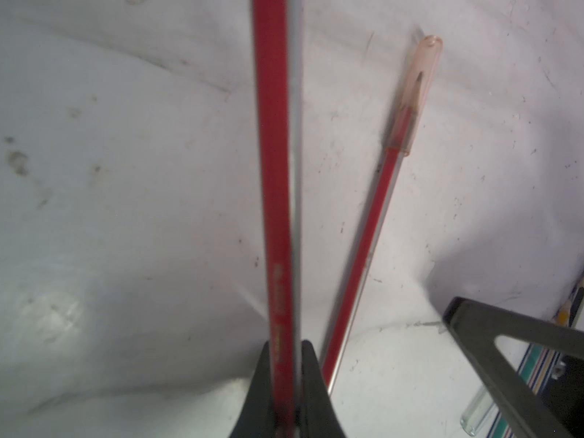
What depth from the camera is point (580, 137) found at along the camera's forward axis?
0.193 metres

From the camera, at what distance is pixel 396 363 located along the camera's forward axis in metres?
0.134

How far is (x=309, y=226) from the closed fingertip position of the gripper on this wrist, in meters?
0.047

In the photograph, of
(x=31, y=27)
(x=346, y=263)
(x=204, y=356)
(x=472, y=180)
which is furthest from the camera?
(x=472, y=180)

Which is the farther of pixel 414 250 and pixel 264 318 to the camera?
pixel 414 250

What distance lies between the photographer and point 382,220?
114 mm

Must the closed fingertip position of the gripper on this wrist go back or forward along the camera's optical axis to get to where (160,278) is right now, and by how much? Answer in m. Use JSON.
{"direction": "back", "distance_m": 0.018}

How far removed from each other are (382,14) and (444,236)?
105mm

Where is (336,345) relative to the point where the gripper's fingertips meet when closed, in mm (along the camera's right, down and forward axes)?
(21, 5, 17)

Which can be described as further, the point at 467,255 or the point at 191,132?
the point at 467,255

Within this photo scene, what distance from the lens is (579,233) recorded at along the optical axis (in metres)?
0.219

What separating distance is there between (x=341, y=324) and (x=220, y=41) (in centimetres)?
11.2

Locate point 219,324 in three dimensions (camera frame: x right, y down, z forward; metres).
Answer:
(-0.026, 0.035, 0.089)

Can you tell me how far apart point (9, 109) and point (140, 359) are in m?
0.073

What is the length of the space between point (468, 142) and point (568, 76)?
118 millimetres

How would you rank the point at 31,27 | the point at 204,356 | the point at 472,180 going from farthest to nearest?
the point at 472,180, the point at 204,356, the point at 31,27

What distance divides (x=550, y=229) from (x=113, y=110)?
28.1 cm

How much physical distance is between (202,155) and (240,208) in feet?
0.067

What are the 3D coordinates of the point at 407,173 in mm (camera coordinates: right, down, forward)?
(55, -20, 118)

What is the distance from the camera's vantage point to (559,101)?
171 millimetres

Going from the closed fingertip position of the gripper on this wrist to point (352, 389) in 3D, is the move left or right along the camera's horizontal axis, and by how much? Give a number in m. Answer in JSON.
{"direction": "right", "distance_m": 0.030}

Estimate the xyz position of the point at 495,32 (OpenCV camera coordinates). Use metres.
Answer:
(0.109, -0.094, 0.131)

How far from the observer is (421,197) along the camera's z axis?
12.4 cm

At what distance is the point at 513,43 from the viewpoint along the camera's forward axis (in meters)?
0.139

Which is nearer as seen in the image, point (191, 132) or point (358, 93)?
point (191, 132)

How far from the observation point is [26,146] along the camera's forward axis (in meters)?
0.061

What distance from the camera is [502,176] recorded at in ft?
0.499
